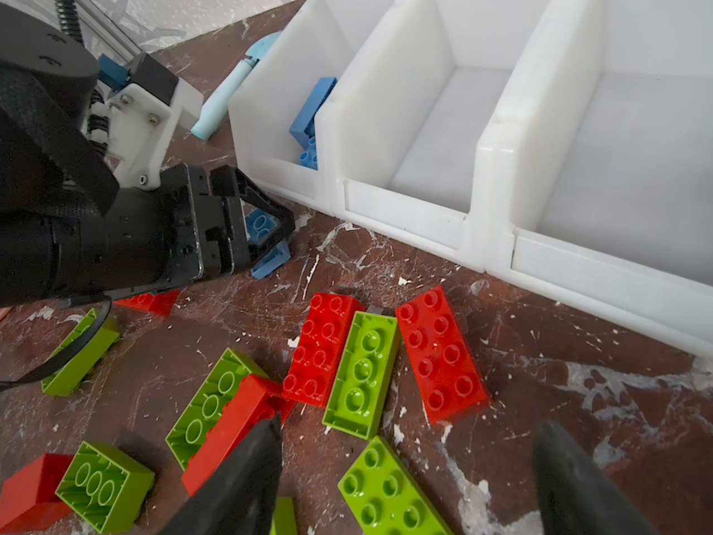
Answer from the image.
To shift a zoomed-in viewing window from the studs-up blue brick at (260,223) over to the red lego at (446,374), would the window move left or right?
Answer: right
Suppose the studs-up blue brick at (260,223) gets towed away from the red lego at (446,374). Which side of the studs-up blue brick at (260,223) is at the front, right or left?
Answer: left
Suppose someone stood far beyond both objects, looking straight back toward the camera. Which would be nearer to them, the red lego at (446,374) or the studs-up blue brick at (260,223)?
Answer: the studs-up blue brick
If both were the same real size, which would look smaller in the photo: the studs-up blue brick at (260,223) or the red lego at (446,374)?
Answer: the studs-up blue brick
